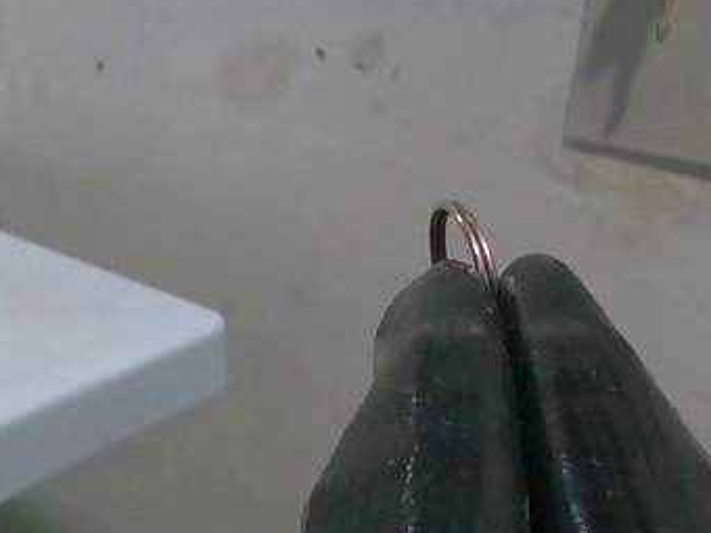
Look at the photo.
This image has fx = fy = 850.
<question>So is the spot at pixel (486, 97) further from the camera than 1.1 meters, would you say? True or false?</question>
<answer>false</answer>
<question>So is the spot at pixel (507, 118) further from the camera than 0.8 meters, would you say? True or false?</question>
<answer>false</answer>
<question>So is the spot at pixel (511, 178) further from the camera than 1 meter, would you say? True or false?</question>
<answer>false</answer>
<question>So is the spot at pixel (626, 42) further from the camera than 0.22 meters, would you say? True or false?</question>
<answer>true</answer>
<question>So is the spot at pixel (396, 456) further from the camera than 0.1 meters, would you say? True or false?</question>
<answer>false</answer>
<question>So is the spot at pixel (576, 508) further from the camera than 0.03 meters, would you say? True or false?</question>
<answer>true</answer>
